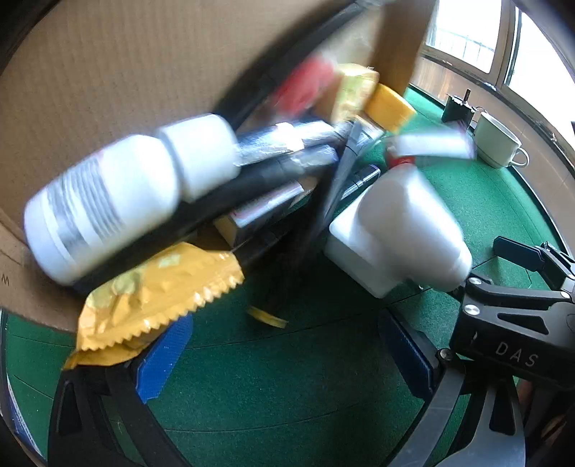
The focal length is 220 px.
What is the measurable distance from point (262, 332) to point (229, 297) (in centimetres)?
2.7

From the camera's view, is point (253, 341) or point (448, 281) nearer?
point (448, 281)

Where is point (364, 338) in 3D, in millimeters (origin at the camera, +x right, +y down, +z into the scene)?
(42, 51, 104)

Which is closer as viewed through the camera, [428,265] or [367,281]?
[428,265]

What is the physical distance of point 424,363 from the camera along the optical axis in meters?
0.063

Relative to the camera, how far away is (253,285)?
0.398 ft

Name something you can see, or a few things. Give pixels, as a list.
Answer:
- white bottle [104, 205]
- tipped cardboard box [108, 90]

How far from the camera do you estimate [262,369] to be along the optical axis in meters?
0.096

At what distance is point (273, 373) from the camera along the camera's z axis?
0.313 feet

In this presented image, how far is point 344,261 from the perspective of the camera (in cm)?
11.2

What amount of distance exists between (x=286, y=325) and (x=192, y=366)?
0.055 m

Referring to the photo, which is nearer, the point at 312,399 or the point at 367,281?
the point at 312,399

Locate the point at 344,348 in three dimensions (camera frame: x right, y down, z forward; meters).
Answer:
(0.030, 0.054, 0.102)

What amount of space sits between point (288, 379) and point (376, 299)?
2.59 inches

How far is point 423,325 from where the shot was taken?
106mm

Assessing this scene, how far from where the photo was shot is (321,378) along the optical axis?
0.306 feet

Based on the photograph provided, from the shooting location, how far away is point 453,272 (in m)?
0.081

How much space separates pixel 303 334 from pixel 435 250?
7.6 centimetres
